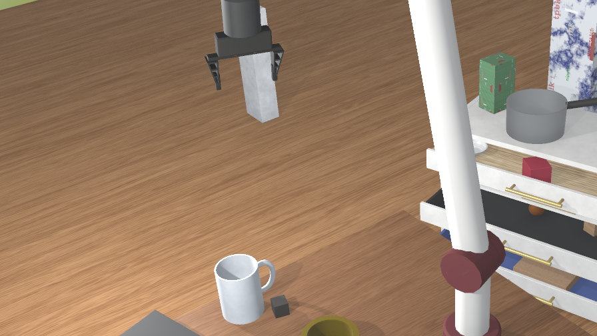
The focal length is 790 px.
Measured from the camera, the farther of pixel x=142, y=221 and the mug at x=242, y=292 is pixel x=142, y=221.
From where the picture was taken, the block at x=280, y=306 is about 1.41 m away.
Looking through the camera, pixel x=234, y=273 is about 1.45 m away.
Judging by eye, pixel x=269, y=280 is 1.46 m from the camera.
Relative to the camera, pixel x=480, y=155 sits at a depth of 2.40 m.
The Euclidean distance from the block at x=280, y=306 to the mug at x=242, y=292 measures 0.08 m.
